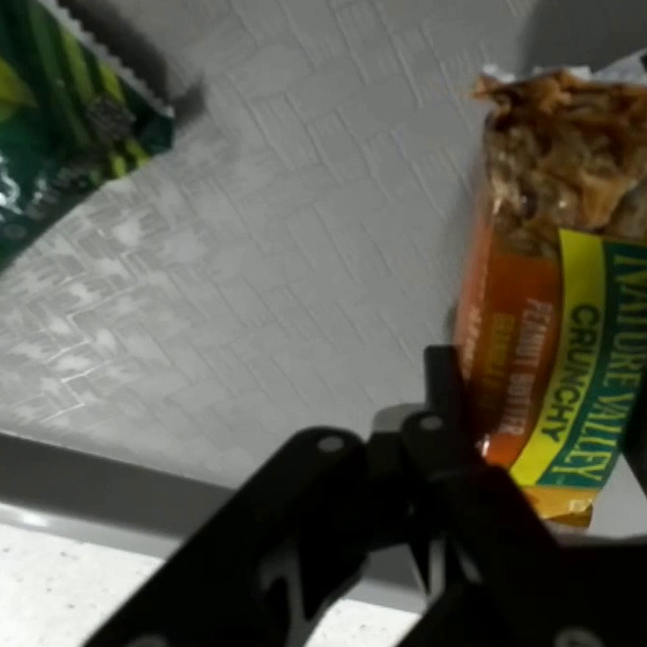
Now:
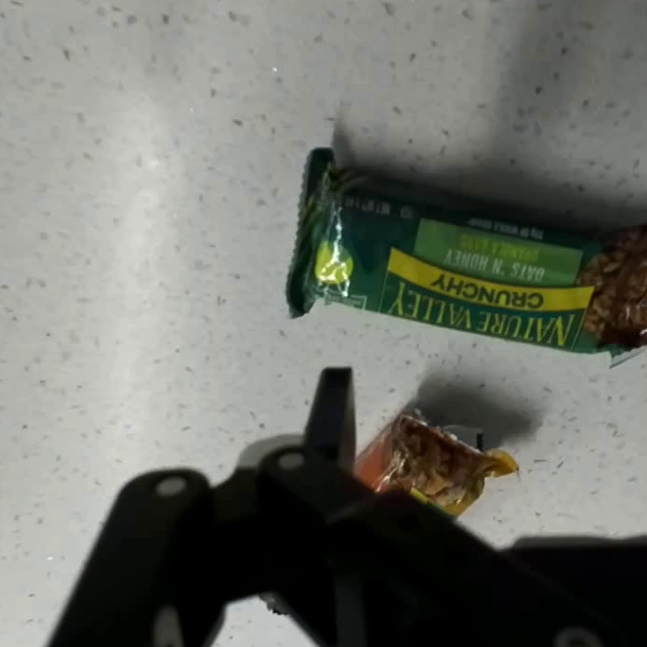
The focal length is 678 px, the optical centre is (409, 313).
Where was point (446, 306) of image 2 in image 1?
out of view
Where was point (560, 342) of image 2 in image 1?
out of view
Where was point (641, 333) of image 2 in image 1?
out of view
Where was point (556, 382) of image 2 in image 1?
out of view
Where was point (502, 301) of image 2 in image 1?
out of view
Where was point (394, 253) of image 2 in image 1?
out of view
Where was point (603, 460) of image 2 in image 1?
out of view
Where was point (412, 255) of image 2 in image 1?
out of view
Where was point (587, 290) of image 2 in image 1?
out of view
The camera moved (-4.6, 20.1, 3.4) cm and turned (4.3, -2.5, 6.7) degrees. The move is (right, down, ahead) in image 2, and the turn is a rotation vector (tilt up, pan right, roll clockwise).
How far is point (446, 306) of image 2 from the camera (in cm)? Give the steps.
In image 1: out of view, so can't triangulate
Estimated depth: about 22.0 cm
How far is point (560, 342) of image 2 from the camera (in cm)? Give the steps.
In image 1: out of view, so can't triangulate
Estimated depth: about 22.5 cm
